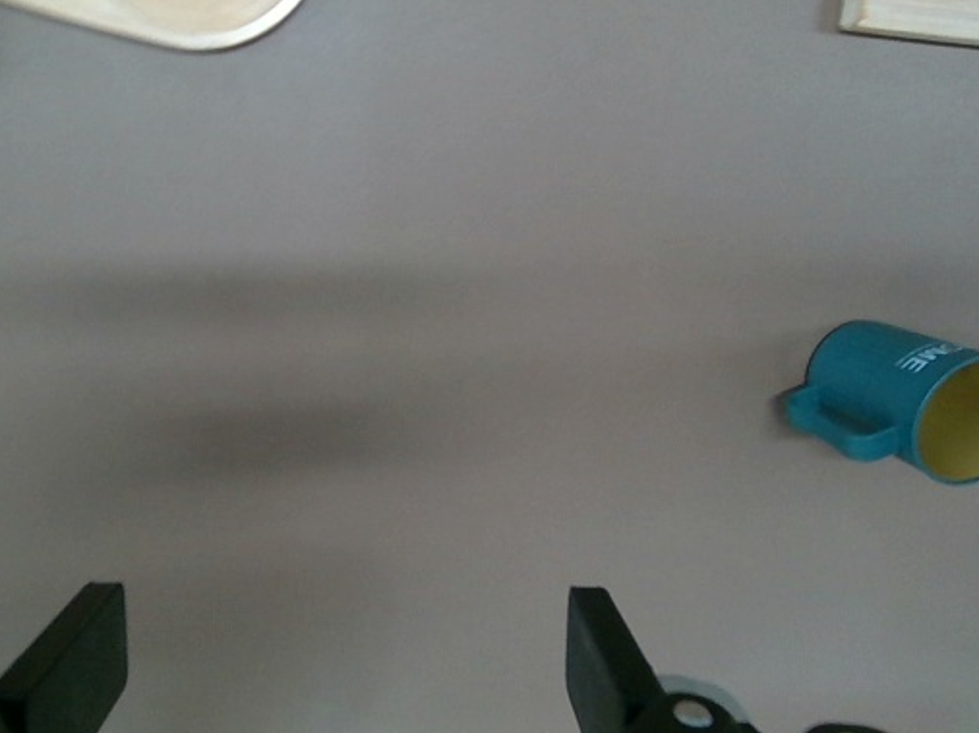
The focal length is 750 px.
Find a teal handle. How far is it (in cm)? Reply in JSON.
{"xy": [809, 416], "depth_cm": 48.6}
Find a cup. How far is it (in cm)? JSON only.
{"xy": [887, 391], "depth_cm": 44.8}
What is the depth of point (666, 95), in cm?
44.4
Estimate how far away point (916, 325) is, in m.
0.518
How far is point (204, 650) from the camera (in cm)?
47.4
